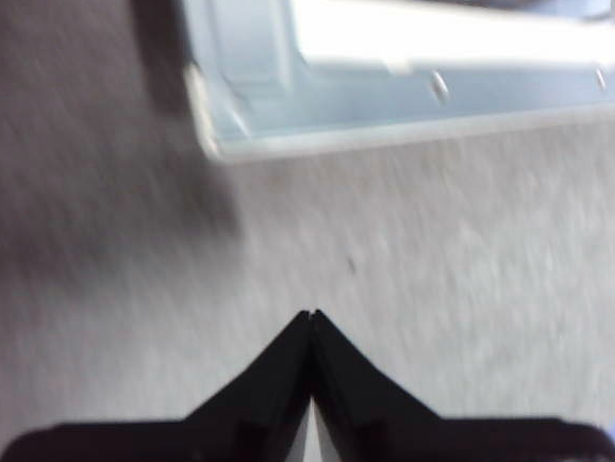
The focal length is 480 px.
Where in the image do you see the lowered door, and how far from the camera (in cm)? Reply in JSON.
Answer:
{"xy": [237, 131], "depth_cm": 11.8}

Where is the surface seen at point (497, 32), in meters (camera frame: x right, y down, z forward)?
(0.072, -0.076, 0.184)

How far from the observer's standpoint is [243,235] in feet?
0.56

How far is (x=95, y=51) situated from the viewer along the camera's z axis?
140 mm

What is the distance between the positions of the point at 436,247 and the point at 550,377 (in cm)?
13.9

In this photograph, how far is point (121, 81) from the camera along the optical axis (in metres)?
0.14

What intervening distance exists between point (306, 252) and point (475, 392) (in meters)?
0.13

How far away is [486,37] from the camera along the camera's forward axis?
17.9 cm

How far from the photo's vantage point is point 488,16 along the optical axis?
18.1cm

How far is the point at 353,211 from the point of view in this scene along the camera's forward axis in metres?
0.20

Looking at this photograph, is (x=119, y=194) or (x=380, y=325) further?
(x=380, y=325)

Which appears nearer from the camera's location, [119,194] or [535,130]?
[119,194]

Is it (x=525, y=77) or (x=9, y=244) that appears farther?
(x=525, y=77)

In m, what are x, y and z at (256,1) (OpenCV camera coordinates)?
(-0.013, -0.057, 0.121)

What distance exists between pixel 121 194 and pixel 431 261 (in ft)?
0.48

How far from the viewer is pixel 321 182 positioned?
190 mm

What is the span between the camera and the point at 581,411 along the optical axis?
1.074 ft

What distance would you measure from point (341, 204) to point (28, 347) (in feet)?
0.39
